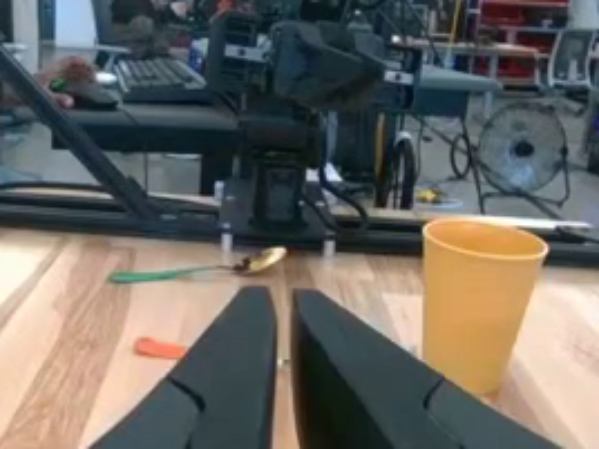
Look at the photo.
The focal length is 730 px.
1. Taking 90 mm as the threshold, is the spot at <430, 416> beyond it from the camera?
Nope.
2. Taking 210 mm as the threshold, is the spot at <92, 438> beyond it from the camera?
Yep.
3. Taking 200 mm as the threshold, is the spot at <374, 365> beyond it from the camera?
Nope.
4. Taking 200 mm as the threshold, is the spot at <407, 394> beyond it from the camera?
Nope.
